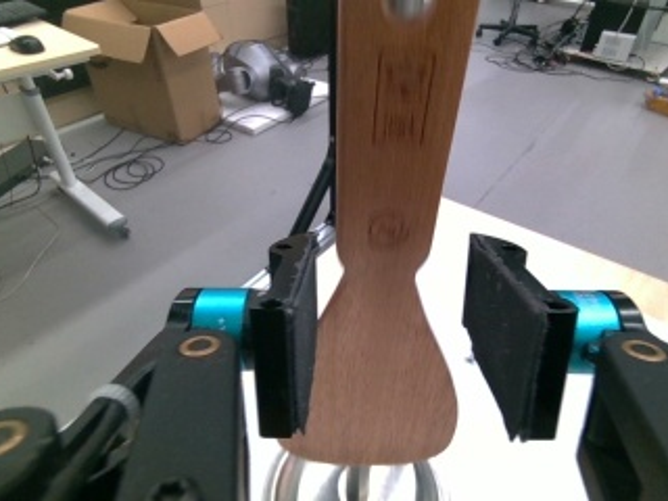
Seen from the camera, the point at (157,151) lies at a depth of 210.8 centimeters.
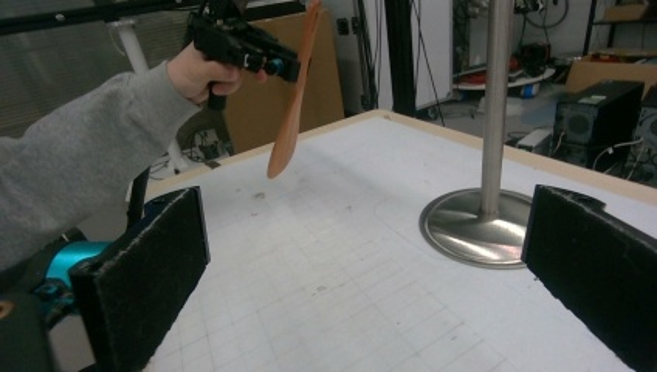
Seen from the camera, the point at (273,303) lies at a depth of 32.7 centimeters.
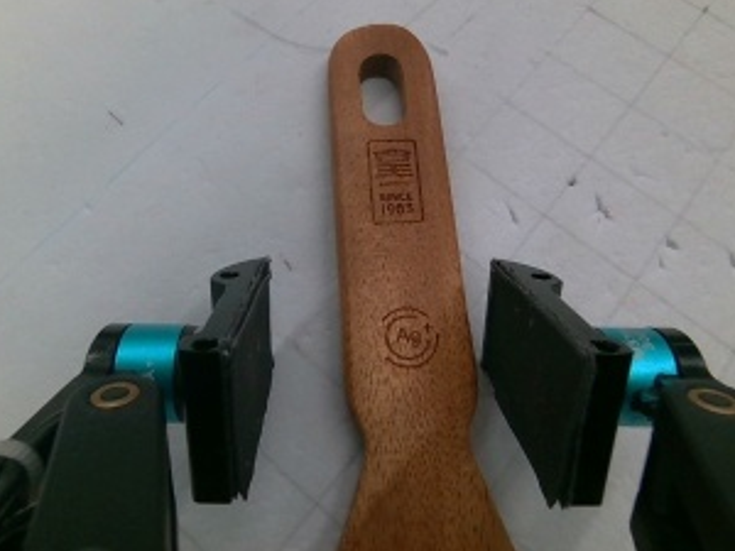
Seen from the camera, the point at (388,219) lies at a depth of 11.1 centimeters.
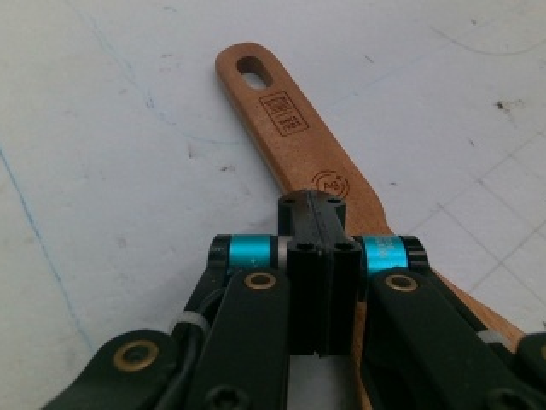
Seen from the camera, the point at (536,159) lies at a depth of 13.7 centimeters.
